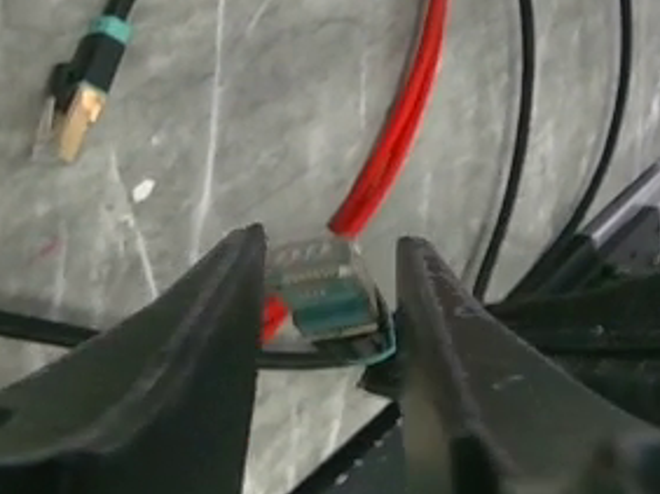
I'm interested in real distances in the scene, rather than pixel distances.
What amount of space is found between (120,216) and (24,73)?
0.05 meters

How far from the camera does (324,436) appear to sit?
0.36 m

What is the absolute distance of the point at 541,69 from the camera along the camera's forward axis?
0.46 meters

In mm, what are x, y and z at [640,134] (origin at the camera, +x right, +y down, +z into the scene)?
(198, -72, 573)

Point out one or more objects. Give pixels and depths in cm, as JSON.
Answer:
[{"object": "teal-banded plug", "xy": [326, 291], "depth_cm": 13.4}]

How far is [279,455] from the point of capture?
34.5 cm

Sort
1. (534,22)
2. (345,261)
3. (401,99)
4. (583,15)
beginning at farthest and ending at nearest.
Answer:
(583,15)
(534,22)
(401,99)
(345,261)

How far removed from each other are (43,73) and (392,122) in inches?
5.93

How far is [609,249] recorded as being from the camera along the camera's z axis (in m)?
0.53

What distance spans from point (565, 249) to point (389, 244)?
0.521 feet

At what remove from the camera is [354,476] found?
38.1cm

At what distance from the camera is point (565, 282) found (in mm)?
495

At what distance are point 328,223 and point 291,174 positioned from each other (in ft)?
0.10

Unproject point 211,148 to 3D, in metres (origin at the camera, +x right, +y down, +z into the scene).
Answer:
(-0.038, -0.032, 0.296)

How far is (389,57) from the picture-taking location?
0.36 m

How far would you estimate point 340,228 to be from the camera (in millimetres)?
346

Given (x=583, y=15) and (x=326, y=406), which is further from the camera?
(x=583, y=15)

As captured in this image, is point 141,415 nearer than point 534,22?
Yes
